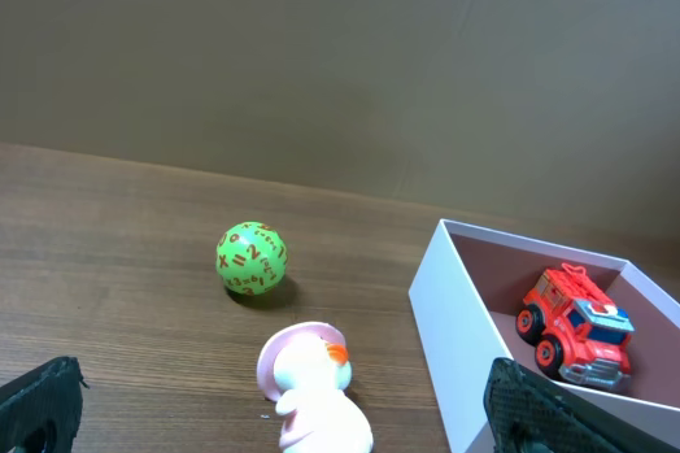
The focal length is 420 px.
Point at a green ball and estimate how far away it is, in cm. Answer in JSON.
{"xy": [252, 252], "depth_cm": 35.2}
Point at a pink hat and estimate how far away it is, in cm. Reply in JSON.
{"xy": [315, 327], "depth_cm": 29.6}
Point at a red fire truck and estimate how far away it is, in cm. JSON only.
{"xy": [572, 321], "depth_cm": 35.4}
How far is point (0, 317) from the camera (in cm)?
30.5
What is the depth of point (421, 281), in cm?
40.3
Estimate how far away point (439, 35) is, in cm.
53.3
